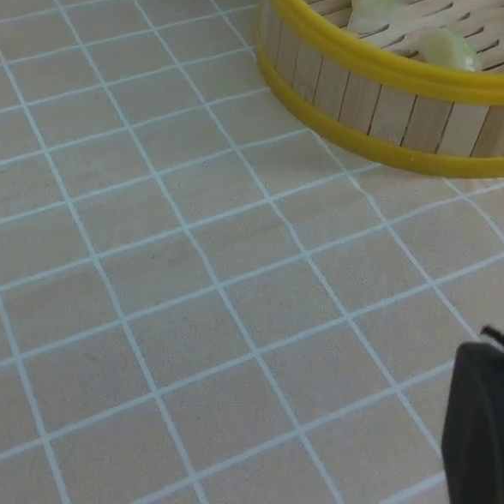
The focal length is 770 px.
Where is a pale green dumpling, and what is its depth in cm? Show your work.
Pixel: (444, 48)
Opposite edges: (417, 42), (477, 54)
Span in pixels = √((477 − 417)² + (54 − 42)²) = 61 px
True span ≈ 3.5 cm
Distance = focal length × true span ÷ span in pixels = 770 × 3.5 ÷ 61 = 44.2 cm
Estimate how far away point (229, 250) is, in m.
0.377
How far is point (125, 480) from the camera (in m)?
0.302
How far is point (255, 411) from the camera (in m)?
0.323
